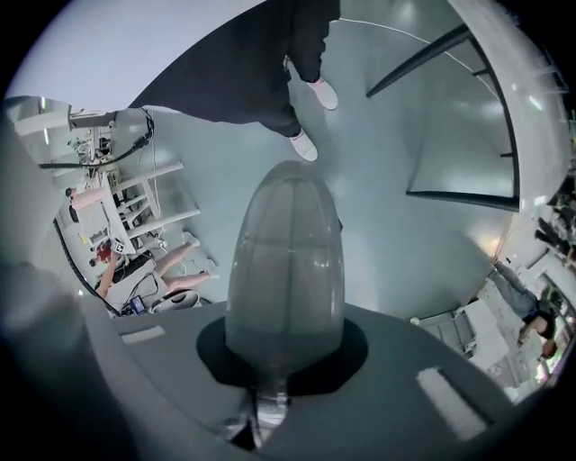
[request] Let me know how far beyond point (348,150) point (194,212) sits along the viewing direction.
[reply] 0.423 meters
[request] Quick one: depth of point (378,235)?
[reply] 0.903 meters
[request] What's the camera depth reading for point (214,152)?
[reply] 0.952 meters
